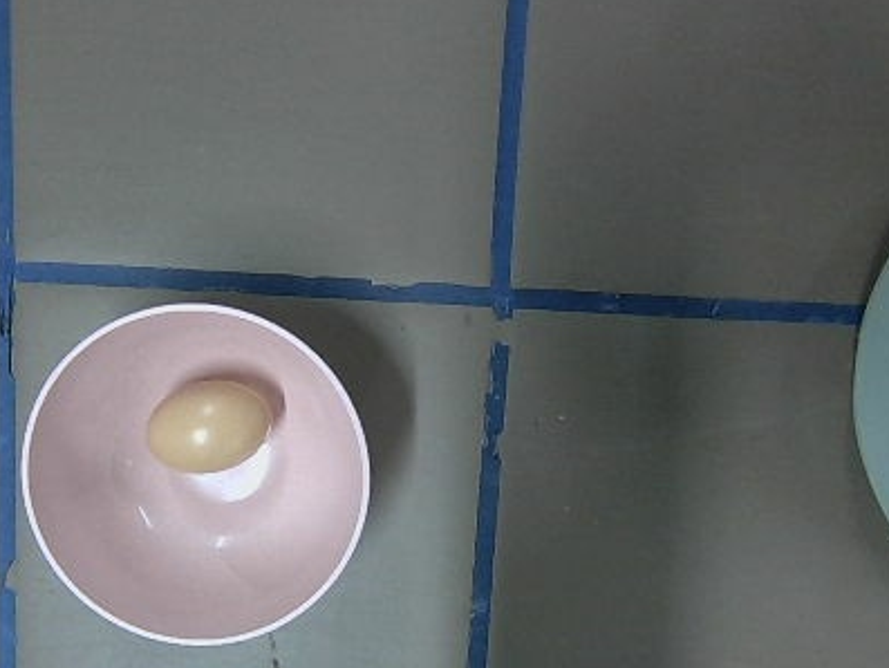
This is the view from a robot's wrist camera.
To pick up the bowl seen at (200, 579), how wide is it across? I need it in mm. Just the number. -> 147
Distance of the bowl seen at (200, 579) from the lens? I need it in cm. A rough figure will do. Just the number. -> 49
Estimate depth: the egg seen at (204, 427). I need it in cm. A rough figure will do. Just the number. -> 47
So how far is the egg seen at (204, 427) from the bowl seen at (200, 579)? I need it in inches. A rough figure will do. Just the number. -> 3
